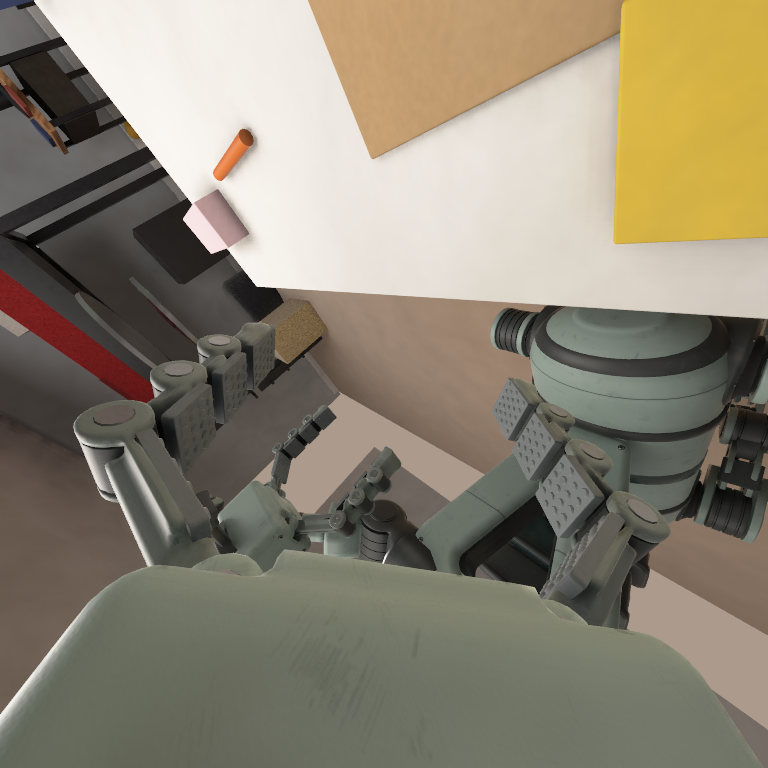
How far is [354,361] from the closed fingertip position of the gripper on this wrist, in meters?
3.110

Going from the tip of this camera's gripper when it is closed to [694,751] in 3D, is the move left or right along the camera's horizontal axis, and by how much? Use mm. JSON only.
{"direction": "right", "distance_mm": 31}

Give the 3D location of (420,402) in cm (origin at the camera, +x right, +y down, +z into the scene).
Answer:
(33.7, 17.1, 272.6)

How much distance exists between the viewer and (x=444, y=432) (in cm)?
285.4

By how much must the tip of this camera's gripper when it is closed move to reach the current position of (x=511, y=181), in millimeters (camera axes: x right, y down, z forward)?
(76, -121, 35)

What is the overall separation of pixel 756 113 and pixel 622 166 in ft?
0.122

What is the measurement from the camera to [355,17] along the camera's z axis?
175 millimetres

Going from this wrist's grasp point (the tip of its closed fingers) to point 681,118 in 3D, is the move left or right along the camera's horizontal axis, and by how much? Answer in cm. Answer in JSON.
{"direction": "right", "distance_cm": 10.6}

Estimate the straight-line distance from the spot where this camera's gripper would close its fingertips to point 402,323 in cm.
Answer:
182.5

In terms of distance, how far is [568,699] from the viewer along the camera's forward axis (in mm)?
34

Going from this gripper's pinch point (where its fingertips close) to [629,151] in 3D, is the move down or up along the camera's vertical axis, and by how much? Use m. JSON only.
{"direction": "up", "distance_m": 0.091}

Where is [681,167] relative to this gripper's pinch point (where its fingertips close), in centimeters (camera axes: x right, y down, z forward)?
(11.5, -8.0, -3.2)

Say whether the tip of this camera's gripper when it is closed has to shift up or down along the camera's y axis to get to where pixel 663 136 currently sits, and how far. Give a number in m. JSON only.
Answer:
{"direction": "up", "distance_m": 0.090}

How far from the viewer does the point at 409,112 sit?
0.630 feet

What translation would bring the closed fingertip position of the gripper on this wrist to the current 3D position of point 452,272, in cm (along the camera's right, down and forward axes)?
(6.0, -9.7, 12.4)

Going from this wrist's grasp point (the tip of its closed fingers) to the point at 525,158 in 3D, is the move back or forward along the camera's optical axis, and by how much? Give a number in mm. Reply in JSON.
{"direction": "forward", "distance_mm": 22}

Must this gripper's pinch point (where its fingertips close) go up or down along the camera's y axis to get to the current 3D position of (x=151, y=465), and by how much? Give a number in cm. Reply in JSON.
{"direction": "down", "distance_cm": 2.4}

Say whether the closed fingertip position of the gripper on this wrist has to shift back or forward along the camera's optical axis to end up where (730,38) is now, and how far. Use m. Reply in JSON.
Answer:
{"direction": "back", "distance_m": 0.059}

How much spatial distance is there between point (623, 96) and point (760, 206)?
0.067 meters

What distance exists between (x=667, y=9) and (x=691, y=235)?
81mm
